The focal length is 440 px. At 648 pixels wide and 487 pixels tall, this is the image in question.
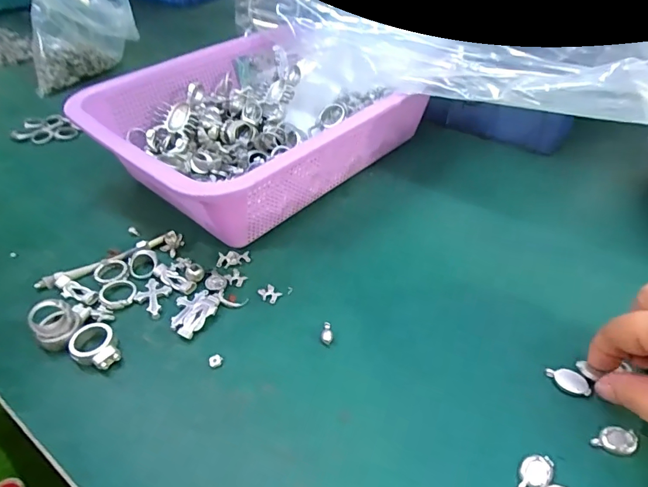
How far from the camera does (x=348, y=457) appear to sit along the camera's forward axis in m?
0.224

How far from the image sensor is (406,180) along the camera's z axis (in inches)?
16.18

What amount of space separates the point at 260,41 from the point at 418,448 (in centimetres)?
42.7

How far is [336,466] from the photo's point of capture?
221 millimetres

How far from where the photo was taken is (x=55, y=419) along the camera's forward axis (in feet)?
0.809

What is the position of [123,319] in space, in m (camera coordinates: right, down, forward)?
(-0.136, 0.052, 0.299)

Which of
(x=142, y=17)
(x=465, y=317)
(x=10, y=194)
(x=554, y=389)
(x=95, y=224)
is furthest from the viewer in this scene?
(x=142, y=17)

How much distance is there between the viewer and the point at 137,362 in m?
0.276

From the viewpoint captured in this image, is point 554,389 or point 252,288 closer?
point 554,389

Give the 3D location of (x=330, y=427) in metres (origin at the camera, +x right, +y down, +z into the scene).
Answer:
(0.004, 0.098, 0.236)

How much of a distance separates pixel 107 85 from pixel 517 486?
423 mm

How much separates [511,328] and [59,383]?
0.281 metres

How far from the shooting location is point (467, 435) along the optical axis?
0.766ft

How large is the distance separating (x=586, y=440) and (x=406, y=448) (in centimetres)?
9.5

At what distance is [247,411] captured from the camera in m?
0.250

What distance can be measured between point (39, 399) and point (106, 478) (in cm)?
7.0

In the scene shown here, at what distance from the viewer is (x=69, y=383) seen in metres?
0.264

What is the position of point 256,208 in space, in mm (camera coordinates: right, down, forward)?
(-49, -26, 318)

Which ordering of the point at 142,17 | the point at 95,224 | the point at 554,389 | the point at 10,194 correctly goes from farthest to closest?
the point at 142,17, the point at 10,194, the point at 95,224, the point at 554,389

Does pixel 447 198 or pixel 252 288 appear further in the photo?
pixel 447 198

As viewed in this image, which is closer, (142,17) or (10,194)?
(10,194)

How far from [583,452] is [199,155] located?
1.144 ft

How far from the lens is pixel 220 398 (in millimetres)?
257
